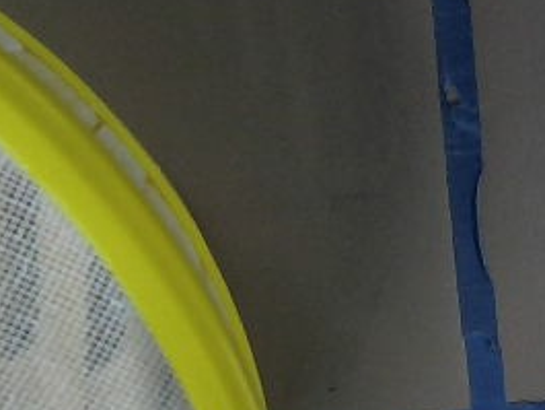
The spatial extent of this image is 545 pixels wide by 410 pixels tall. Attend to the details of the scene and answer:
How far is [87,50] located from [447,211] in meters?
0.10

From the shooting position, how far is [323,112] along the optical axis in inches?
10.01

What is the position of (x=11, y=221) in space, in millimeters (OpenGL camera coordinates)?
(-44, -3, -157)

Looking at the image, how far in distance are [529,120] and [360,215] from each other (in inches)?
2.00

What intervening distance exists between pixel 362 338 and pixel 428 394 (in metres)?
0.03

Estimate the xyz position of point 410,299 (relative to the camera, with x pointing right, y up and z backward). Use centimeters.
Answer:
(3.7, -2.6, -26.3)

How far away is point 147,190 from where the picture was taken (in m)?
0.13

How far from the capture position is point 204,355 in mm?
126

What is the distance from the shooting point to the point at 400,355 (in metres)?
0.27

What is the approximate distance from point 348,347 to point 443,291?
30 millimetres

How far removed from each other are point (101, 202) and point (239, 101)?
13.2 cm

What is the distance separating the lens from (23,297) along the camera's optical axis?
16.0cm

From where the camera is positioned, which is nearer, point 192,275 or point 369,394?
point 192,275

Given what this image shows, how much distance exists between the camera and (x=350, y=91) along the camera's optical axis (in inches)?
10.01

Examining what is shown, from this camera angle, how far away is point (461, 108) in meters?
0.26

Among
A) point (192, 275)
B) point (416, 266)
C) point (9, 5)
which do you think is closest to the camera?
point (192, 275)

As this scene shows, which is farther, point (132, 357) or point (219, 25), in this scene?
point (219, 25)

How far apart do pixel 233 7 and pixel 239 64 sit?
0.58 inches

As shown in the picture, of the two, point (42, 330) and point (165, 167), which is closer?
point (42, 330)

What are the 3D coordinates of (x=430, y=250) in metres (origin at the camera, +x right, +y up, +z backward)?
(0.042, -0.012, -0.262)

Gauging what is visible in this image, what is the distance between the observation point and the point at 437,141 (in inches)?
10.17

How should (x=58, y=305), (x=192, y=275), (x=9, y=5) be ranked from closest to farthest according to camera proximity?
(x=192, y=275), (x=58, y=305), (x=9, y=5)

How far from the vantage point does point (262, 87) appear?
252mm
